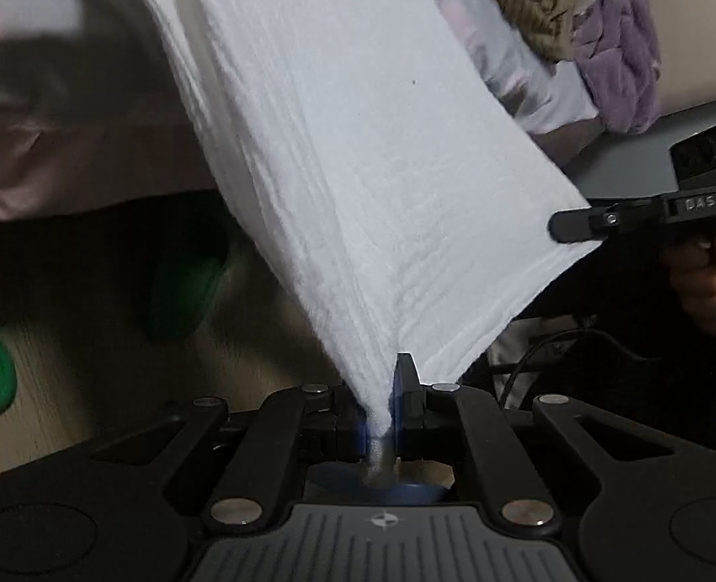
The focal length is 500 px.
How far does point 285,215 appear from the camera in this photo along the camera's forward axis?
11.8 cm

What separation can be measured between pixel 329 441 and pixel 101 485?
0.144 feet

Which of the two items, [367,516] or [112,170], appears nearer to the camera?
[367,516]

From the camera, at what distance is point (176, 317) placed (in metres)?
0.69

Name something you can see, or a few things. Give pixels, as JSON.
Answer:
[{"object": "white crinkled garment", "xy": [328, 124]}]

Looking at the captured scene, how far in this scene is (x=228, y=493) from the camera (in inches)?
2.61

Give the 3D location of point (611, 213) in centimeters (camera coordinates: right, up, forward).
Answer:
(16.8, 4.9, 29.6)

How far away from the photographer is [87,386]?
25.16 inches

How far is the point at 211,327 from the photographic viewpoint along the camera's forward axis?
0.81m

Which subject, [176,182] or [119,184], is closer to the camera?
[119,184]

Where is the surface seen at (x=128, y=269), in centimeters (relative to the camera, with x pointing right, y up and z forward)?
(-35.6, 2.7, 71.1)

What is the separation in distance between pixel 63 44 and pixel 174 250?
495 millimetres

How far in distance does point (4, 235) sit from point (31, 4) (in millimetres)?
532

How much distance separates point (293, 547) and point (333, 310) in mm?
63

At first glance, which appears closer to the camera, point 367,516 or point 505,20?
point 367,516

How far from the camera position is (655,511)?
0.187 feet

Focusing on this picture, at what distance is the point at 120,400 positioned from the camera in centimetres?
67.4

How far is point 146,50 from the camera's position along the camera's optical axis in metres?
0.23
